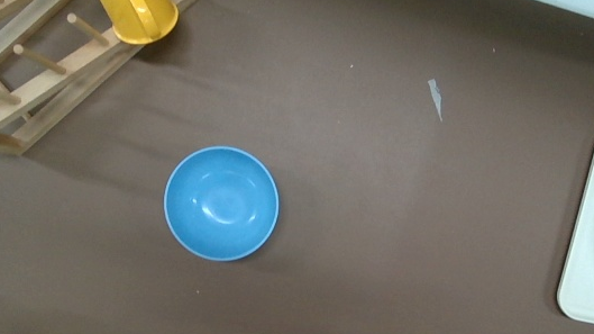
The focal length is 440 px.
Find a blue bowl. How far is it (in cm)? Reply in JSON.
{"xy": [222, 202], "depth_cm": 54.7}
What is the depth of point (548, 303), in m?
0.584
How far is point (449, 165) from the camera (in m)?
0.566
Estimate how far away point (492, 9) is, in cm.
55.2
